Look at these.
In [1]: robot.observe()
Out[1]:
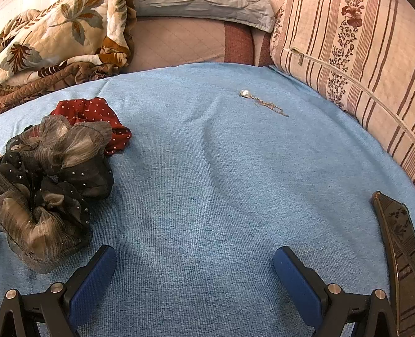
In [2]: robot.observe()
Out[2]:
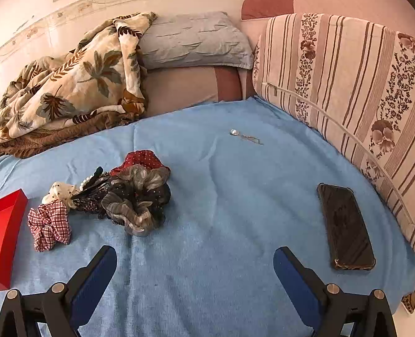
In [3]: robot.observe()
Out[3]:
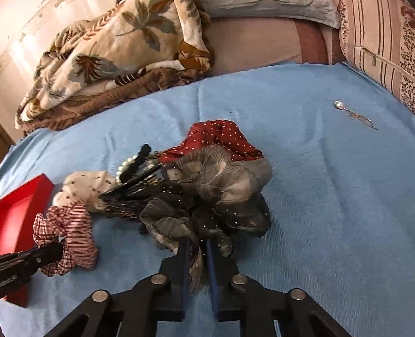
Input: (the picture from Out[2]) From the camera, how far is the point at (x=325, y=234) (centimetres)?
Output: 22.3 centimeters
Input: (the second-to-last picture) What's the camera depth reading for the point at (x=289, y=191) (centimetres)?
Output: 29.9 centimeters
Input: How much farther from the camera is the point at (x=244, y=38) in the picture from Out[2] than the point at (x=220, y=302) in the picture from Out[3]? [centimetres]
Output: 51.5 centimeters
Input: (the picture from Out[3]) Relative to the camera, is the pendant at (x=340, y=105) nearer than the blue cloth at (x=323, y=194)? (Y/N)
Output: N
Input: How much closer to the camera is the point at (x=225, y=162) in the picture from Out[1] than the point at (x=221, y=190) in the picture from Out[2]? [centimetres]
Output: 13.9 centimeters
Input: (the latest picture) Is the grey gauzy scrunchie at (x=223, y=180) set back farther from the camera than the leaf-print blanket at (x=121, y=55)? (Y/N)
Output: N
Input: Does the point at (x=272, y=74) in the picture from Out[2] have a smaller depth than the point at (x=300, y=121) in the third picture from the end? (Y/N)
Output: N
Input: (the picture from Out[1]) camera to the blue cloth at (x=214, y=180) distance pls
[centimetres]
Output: 14.9 centimeters
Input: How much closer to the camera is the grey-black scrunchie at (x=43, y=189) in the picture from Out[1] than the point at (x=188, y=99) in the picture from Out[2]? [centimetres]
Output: 55.1 centimeters
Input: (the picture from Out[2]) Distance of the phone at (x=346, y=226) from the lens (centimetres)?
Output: 22.1 centimeters
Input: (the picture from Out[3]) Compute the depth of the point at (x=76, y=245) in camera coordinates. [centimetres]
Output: 14.1 centimeters
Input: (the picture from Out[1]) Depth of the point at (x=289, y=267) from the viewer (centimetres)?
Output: 8.2 centimeters
